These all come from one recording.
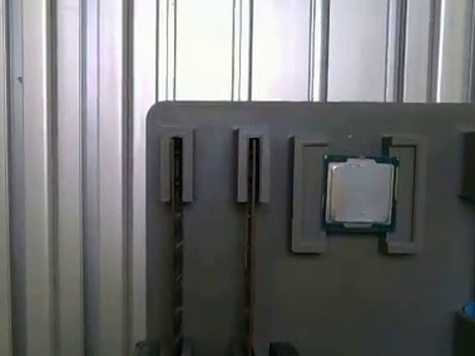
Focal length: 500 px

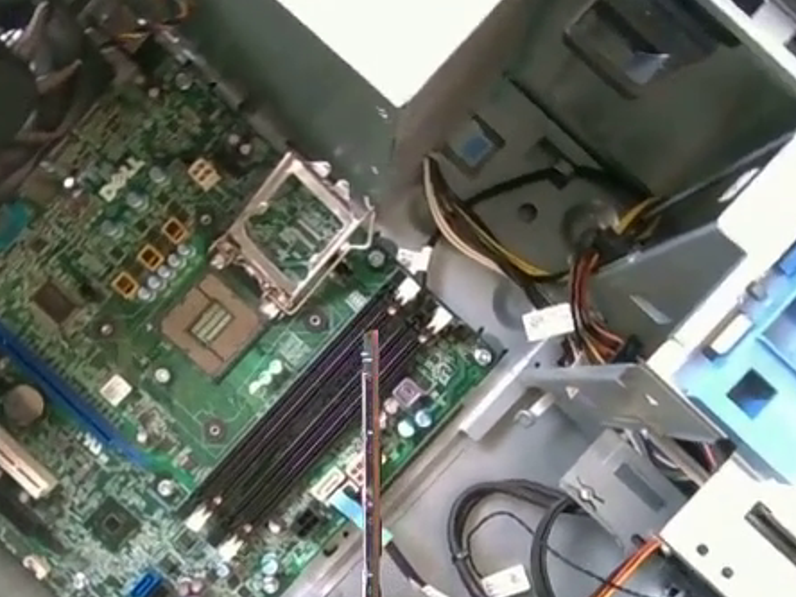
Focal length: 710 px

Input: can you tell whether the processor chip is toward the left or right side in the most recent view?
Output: left
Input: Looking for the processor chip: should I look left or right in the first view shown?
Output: right
